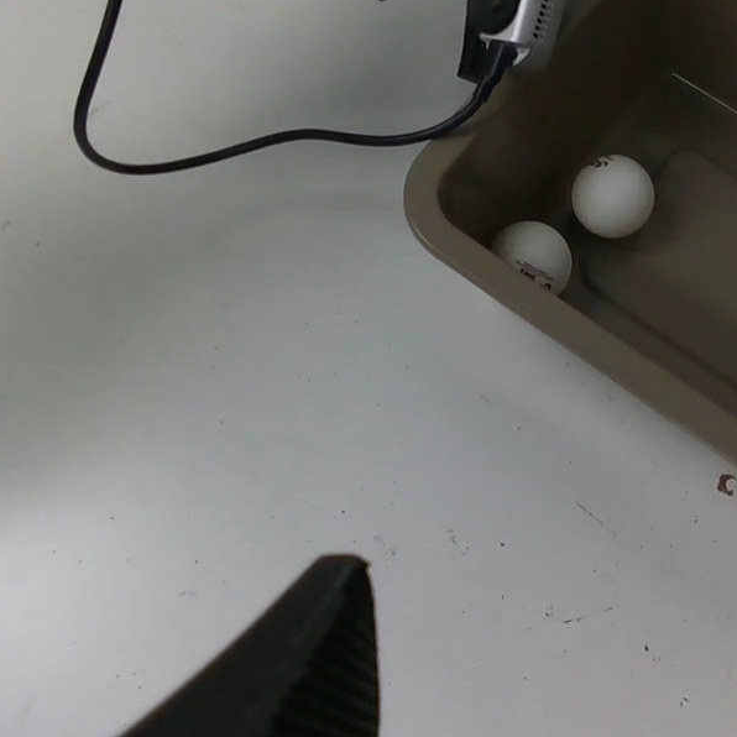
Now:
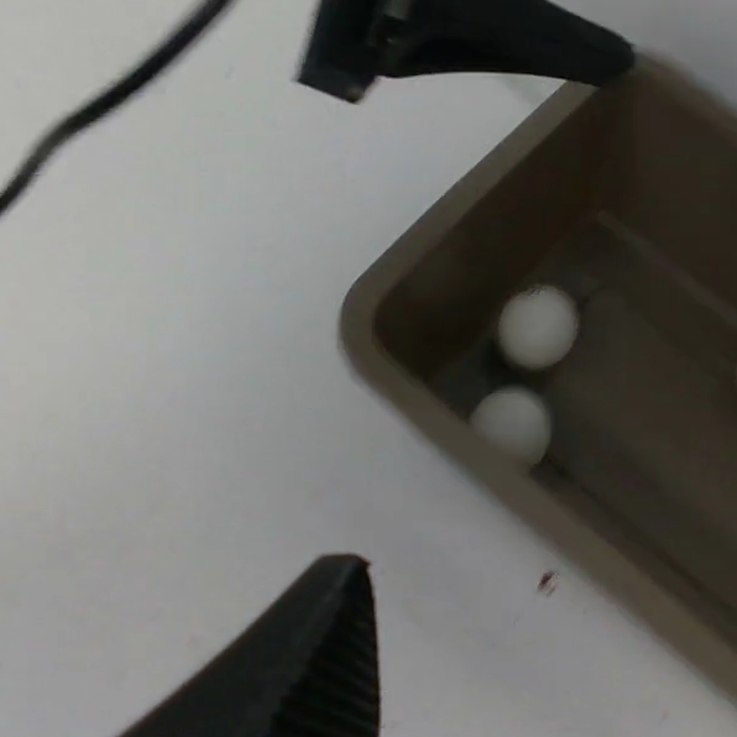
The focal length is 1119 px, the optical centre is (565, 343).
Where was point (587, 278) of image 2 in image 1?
[662, 142]
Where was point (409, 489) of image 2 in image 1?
[503, 372]
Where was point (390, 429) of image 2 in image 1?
[477, 314]
